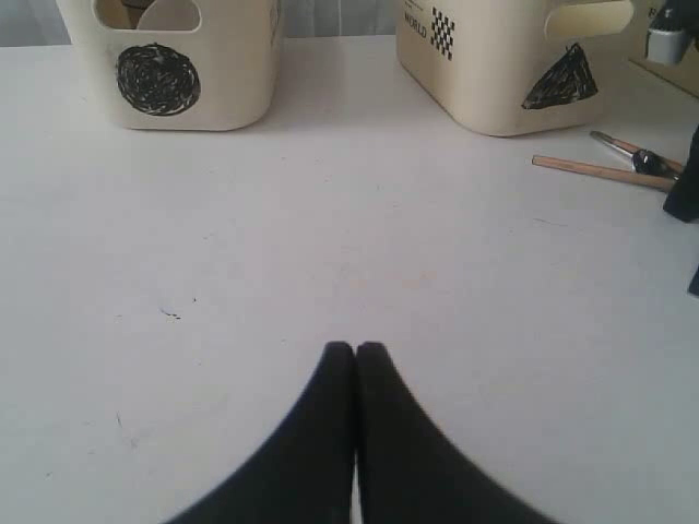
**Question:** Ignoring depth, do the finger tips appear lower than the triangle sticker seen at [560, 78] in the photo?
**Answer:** Yep

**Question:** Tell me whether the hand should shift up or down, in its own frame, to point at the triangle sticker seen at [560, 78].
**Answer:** Up

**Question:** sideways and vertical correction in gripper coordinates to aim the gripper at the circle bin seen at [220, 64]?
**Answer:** Left: 10.5 cm; up: 5.0 cm

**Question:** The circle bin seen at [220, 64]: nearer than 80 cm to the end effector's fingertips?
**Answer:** Yep

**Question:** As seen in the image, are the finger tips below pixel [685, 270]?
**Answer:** Yep

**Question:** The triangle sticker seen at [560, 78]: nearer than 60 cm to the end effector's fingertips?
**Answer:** Yep

